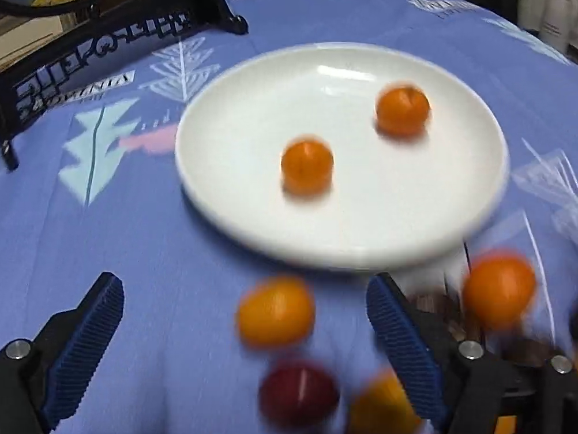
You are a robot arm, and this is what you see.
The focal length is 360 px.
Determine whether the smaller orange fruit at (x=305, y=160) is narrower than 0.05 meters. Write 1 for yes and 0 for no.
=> 1
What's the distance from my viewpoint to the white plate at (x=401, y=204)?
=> 22.1 centimeters.
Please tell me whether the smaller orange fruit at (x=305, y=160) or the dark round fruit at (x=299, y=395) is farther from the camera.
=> The smaller orange fruit.
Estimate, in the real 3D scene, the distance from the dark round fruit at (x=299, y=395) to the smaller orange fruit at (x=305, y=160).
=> 14.3 centimeters.
